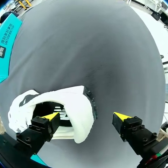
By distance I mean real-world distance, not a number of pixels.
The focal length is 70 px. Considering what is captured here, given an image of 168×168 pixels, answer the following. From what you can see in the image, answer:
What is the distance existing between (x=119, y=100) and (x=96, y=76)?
0.08 meters

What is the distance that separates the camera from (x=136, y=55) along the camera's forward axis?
0.552 ft

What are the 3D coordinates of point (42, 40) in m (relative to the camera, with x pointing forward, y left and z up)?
(0.185, 0.139, 0.146)

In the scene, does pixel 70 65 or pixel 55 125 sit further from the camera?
pixel 70 65

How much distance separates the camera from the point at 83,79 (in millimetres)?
176

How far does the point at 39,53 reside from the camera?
0.18 m

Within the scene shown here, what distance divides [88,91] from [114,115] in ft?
0.28

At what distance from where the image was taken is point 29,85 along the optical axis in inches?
7.34

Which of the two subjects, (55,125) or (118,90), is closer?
(55,125)

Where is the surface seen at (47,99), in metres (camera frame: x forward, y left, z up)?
(0.092, 0.051, -0.021)

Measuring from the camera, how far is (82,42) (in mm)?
177

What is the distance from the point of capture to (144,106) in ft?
0.54

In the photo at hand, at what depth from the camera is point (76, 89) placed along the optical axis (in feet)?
0.49

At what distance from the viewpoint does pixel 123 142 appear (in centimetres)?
16.7

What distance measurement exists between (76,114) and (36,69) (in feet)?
0.62

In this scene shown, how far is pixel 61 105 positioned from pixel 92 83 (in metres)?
0.09

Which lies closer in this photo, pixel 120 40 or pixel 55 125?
pixel 55 125

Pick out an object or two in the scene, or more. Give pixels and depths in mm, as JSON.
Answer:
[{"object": "bench", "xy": [115, 52], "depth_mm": 172}, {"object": "shoe", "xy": [76, 112], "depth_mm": 79}]
